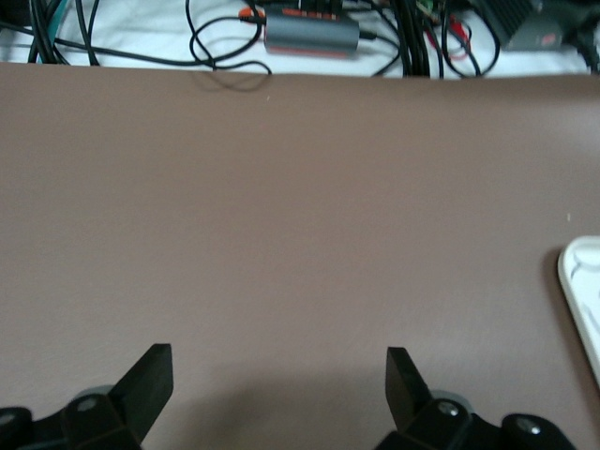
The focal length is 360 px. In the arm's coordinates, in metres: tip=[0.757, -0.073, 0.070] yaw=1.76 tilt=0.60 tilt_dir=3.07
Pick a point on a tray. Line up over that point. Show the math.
Tray: at (581, 300)
Where the gripper would land: (267, 382)
Gap right in the image ≈ 0.250 m
Gap up in the image ≈ 0.059 m
Image right, in the arm's axes = (cos(yaw), sin(yaw)) = (cos(1.76), sin(1.76)) = (-0.188, 0.982)
Image up, in the arm's axes = (-sin(yaw), cos(yaw)) = (-0.982, -0.188)
Move = gap right × image right + gap up × image up = 0.250 × (-0.188, 0.982) + 0.059 × (-0.982, -0.188) = (-0.105, 0.234) m
Goal = tip + move = (0.757, -0.073) + (-0.105, 0.234) = (0.652, 0.161) m
Length of the move = √((-0.105)² + 0.234²) = 0.256 m
Already lined up (within 0.02 m)? 0.256 ≥ 0.02, so no
